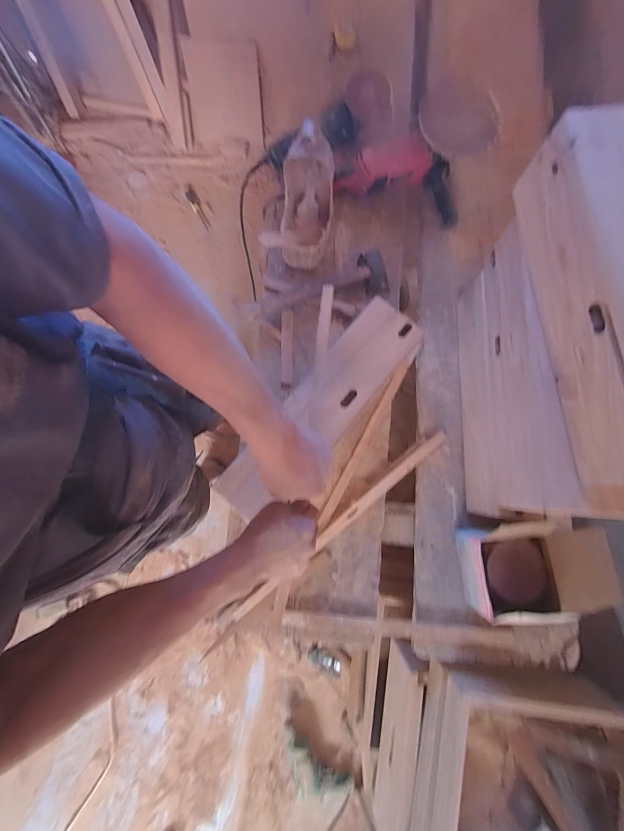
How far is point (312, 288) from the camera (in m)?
0.71
